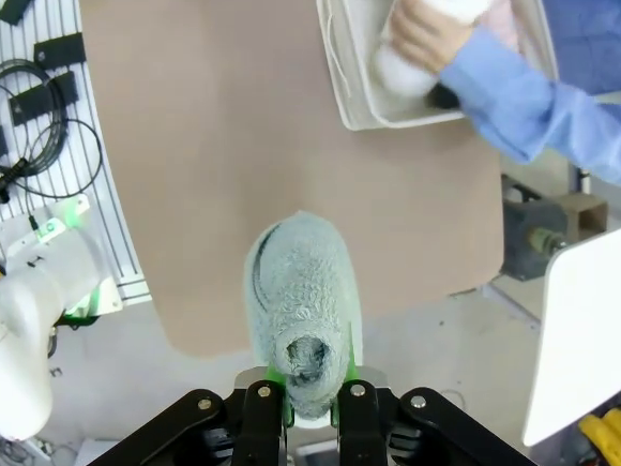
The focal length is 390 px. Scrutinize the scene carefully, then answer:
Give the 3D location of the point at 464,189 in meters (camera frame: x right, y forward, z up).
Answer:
(0.250, 0.599, 0.072)

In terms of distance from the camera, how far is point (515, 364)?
77.86 inches

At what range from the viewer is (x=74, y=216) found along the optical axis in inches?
25.21

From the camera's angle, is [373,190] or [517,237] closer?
[373,190]

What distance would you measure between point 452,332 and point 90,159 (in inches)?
68.85

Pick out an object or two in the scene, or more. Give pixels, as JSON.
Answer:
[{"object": "grey-green cone", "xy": [301, 282]}]

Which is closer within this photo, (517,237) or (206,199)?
(206,199)

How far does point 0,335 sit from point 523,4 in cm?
81.0

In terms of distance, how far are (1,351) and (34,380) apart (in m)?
0.060

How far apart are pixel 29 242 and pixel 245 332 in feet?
1.506

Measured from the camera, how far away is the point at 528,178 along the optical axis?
165.9cm

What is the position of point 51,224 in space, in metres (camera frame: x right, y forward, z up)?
(-0.483, 0.616, 0.019)

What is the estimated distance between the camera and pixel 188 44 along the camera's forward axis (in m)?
0.477

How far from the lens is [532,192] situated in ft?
4.664

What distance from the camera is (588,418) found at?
223.5cm

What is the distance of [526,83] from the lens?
34.4 cm

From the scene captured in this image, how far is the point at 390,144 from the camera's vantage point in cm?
56.0

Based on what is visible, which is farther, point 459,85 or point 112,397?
point 112,397
